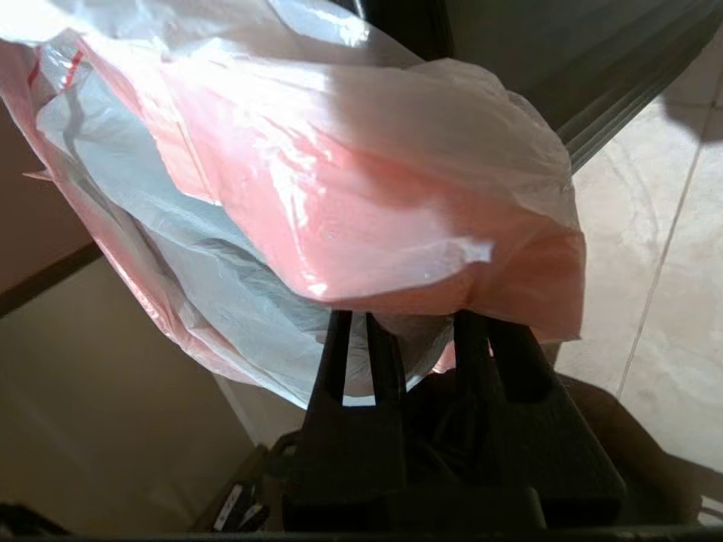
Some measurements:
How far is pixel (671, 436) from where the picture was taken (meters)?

About 0.510 m.

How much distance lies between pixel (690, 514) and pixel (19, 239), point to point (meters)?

About 0.844 m.

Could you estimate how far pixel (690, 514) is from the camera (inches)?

About 21.9 in.

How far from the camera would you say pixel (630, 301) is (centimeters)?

About 45.1 cm.

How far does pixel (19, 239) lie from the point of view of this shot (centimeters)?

About 55.2 cm.

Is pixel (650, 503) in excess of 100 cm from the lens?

Nope.

